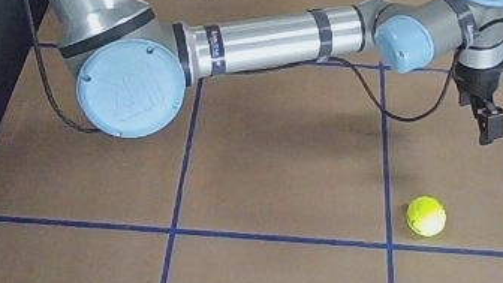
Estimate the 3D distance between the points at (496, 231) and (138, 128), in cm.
72.6
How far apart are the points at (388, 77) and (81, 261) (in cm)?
72.1
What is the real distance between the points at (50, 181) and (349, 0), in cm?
78.1
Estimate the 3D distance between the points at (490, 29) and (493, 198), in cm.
43.9
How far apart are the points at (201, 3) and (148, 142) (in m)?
0.393
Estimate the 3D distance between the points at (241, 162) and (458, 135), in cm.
44.8
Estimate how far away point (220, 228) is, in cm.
102.4
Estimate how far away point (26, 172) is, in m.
1.089
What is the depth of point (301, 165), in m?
1.094
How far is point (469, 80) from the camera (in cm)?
84.6
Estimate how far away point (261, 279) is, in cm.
97.1
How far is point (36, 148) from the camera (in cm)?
111.8
